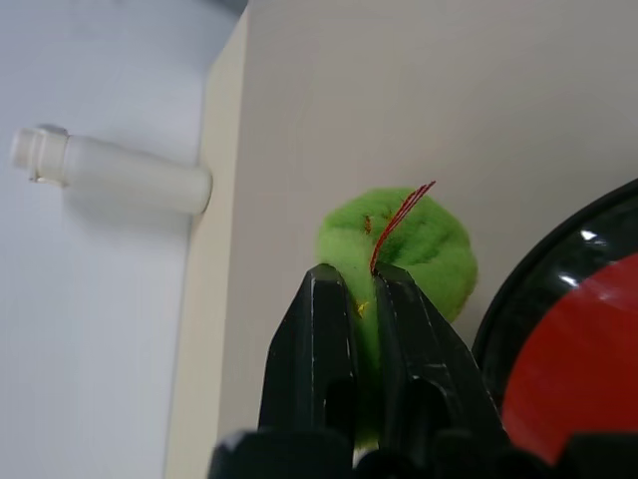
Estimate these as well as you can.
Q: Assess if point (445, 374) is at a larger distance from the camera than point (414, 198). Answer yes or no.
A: No.
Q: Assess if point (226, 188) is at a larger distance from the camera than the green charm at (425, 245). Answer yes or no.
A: Yes.
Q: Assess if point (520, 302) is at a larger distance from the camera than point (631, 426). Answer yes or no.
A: Yes.
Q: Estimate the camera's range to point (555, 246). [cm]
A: 13.8 centimeters.
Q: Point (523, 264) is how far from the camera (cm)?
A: 14.5 centimeters.
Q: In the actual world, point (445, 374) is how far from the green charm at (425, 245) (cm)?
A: 4.7 centimeters.
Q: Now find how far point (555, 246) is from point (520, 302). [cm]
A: 2.4 centimeters.
